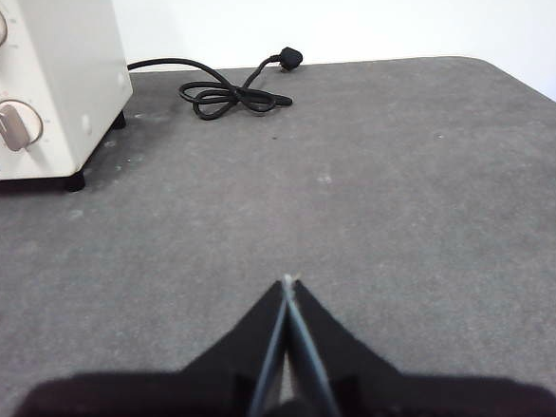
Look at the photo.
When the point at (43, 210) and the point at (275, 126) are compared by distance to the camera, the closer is the point at (43, 210).
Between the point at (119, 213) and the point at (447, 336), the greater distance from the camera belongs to the point at (119, 213).
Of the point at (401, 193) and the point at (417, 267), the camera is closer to the point at (417, 267).
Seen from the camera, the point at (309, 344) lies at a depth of 9 cm.
